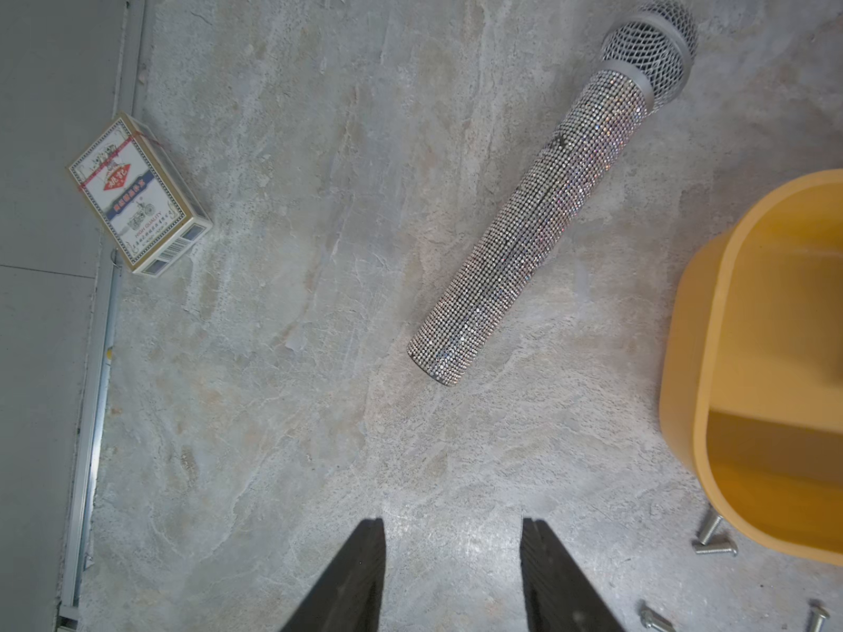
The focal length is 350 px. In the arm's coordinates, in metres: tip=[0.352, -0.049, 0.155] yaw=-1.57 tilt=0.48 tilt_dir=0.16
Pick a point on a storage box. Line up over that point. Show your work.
Storage box: pixel (147, 207)
Where the gripper would land: (472, 412)
Gap right in the image ≈ -0.219 m
Gap up in the image ≈ 0.132 m
Image right, in the arm's axes = (cos(yaw), sin(yaw)) = (cos(-1.57), sin(-1.57)) = (0.001, -1.000)
Image up, in the arm's axes = (-sin(yaw), cos(yaw)) = (1.000, 0.001)
Move = gap right × image right + gap up × image up = -0.219 × (0.001, -1.000) + 0.132 × (1.000, 0.001) = (0.132, 0.219) m
New position = tip + move = (0.352, -0.049) + (0.132, 0.219) = (0.484, 0.170) m
Distance to move = √(0.132² + 0.219²) = 0.256 m
Already lined up (within 0.02 m)? 0.256 ≥ 0.02, so no
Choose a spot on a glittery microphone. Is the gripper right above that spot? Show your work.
Glittery microphone: pixel (649, 49)
Where the gripper would land: (472, 412)
Gap right in the image ≈ 0.092 m
Gap up in the image ≈ 0.184 m
Image right, in the arm's axes = (cos(yaw), sin(yaw)) = (cos(-1.57), sin(-1.57)) = (0.001, -1.000)
Image up, in the arm's axes = (-sin(yaw), cos(yaw)) = (1.000, 0.001)
Move = gap right × image right + gap up × image up = 0.092 × (0.001, -1.000) + 0.184 × (1.000, 0.001) = (0.184, -0.092) m
New position = tip + move = (0.352, -0.049) + (0.184, -0.092) = (0.536, -0.141) m
Distance to move = √(0.184² + (-0.092)²) = 0.206 m
Lined up (within 0.02 m)? 0.206 ≥ 0.02, so no
